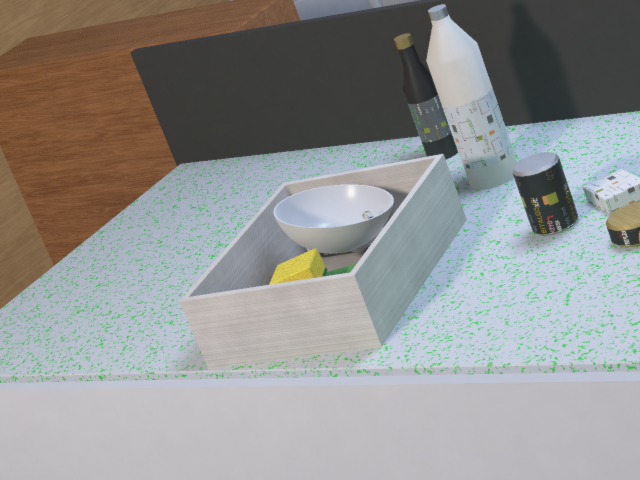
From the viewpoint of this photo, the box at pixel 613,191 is 2.8 metres away.
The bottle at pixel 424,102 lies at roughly 3.2 metres from the camera.
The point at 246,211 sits 3.4 metres from the camera.
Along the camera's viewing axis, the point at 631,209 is 2.7 metres out.
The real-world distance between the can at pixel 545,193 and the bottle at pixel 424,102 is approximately 0.5 metres.
